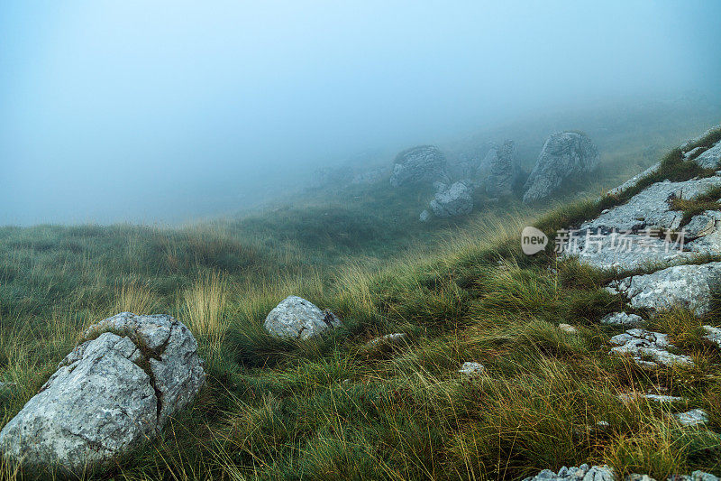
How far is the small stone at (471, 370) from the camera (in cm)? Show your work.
Endpoints: (461, 365), (484, 371)
Actual span ≈ 23.3 cm
Span in pixels = sqrt((484 - 461)^2 + (371 - 365)^2) = 24 px
Focal length ≈ 310 px
Depth = focal length * actual span / span in pixels = 310 * 23.3 / 24 = 301.0 cm
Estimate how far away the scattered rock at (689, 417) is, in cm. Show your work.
Endpoints: (678, 421), (707, 413)
Actual span ≈ 17.5 cm
Span in pixels = sqrt((707 - 678)^2 + (421 - 413)^2) = 30 px
Depth = focal length * actual span / span in pixels = 310 * 17.5 / 30 = 180.8 cm
